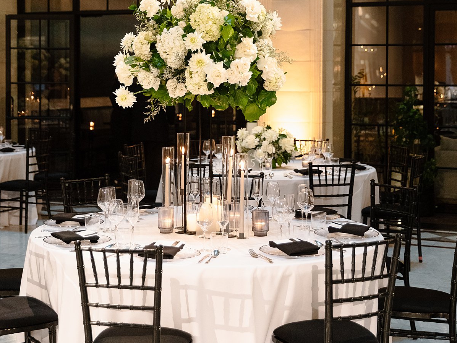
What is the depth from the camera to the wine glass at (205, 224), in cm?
439.5
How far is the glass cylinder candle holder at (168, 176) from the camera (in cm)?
453.5
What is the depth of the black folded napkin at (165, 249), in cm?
381.1
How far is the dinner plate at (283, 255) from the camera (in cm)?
394.9
